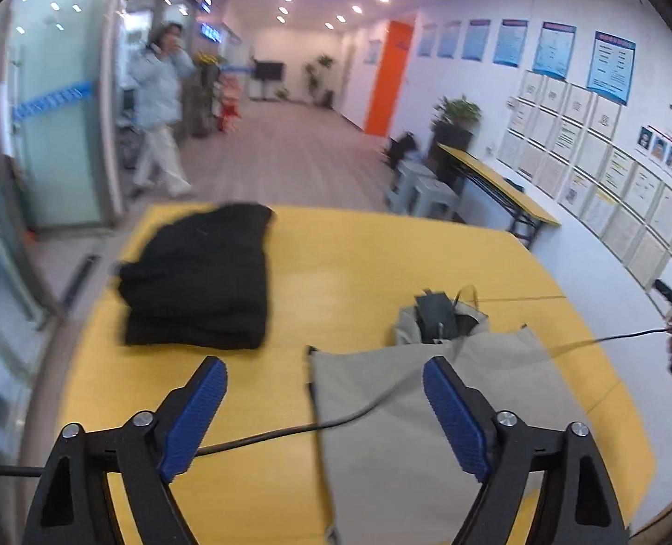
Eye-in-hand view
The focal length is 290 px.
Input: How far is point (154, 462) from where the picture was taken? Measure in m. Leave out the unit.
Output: 0.057
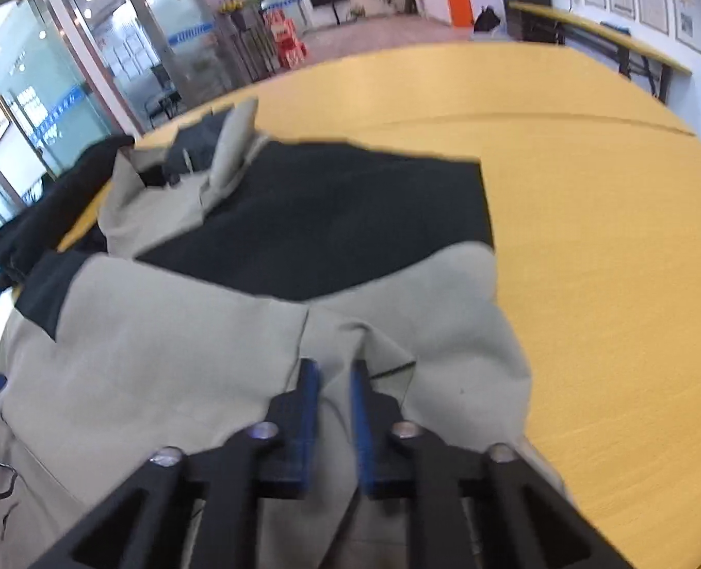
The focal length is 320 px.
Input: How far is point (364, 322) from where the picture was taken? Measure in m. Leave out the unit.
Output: 0.128
